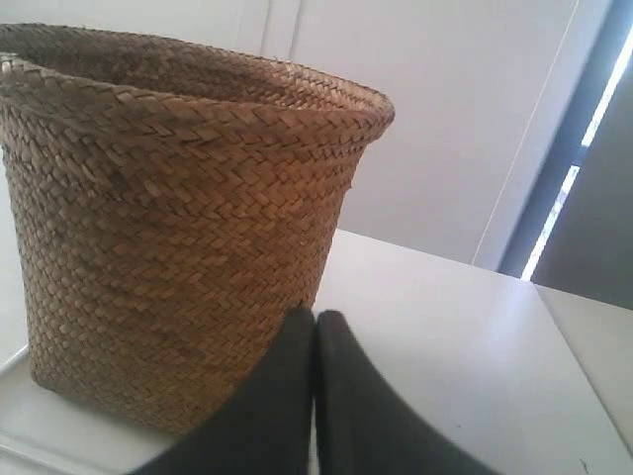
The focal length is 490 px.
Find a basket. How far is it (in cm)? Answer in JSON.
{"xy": [168, 229], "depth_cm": 25.8}
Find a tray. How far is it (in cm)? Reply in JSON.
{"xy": [40, 435], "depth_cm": 31.9}
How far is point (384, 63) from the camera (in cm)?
95.0
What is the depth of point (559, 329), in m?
0.620
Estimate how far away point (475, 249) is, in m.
1.047
